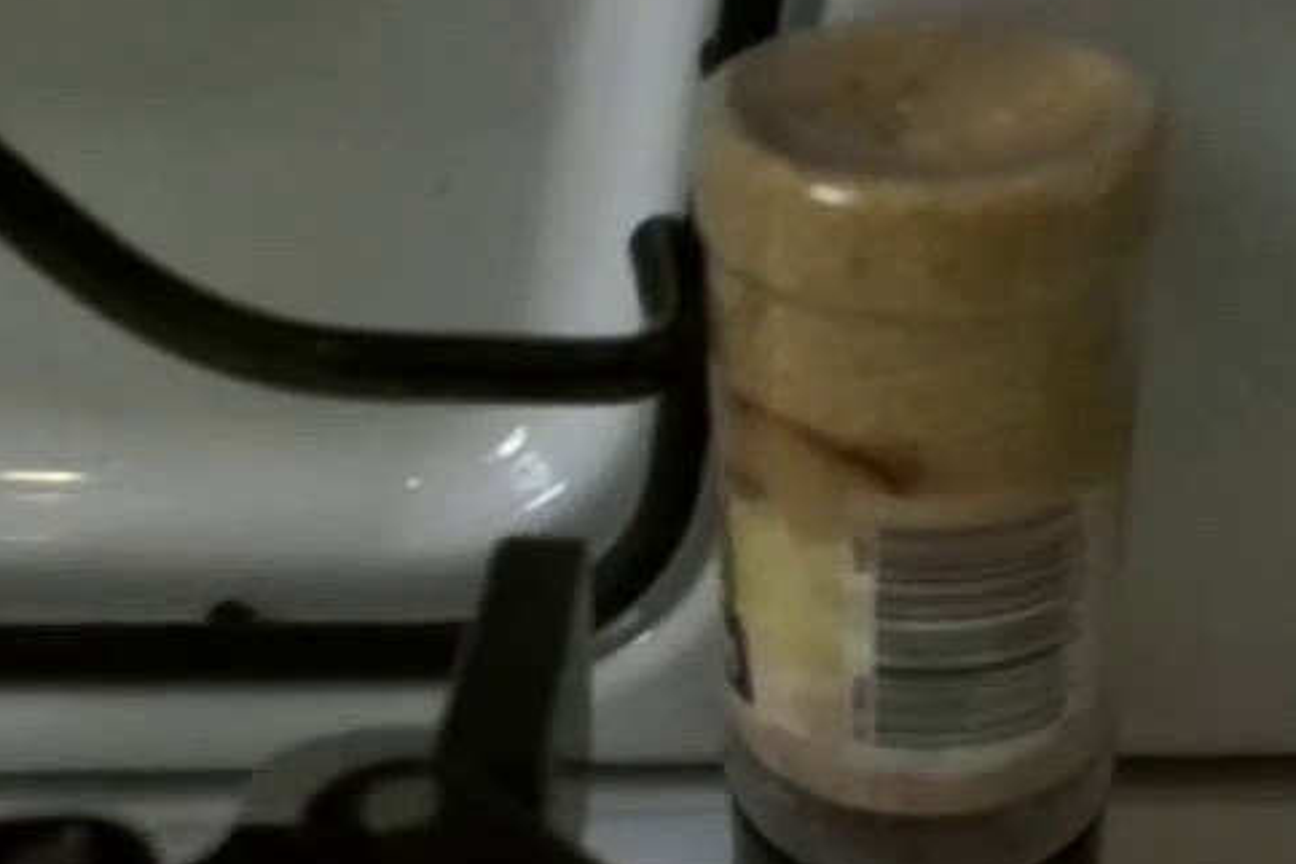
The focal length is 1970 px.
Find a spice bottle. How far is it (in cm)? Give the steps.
Location: (927, 411)
Opposite edges: (714, 495), (1124, 528)
Span in pixels = sqrt((1124 - 714)**2 + (528 - 495)**2) = 411 px
True span ~ 4.0 cm
Depth = focal length * true span / span in pixels = 1970 * 4.0 / 411 = 19.2 cm
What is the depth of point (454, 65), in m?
0.222
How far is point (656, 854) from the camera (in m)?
0.245
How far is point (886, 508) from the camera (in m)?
0.184
